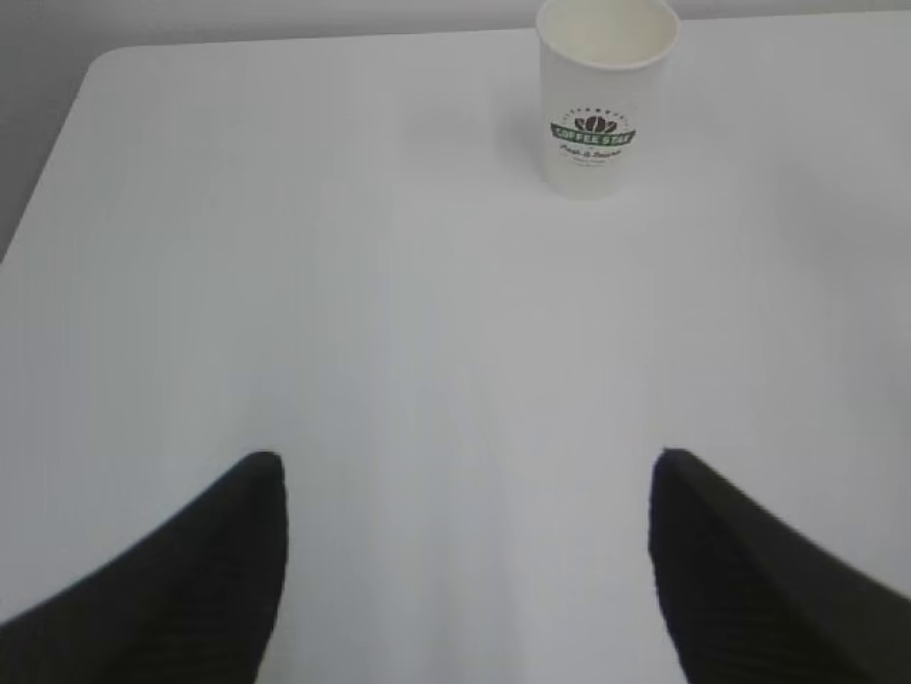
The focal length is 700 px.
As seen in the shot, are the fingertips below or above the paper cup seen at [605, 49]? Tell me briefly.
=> The fingertips appear below the paper cup seen at [605, 49] in the shot.
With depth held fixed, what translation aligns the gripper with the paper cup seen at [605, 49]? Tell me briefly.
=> It needs 9.6 centimeters right and 7.2 centimeters up.
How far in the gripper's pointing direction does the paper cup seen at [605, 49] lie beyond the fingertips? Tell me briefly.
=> About 40.5 centimeters along the axis.
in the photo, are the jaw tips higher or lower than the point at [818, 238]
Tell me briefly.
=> The jaw tips are lower in the photo.
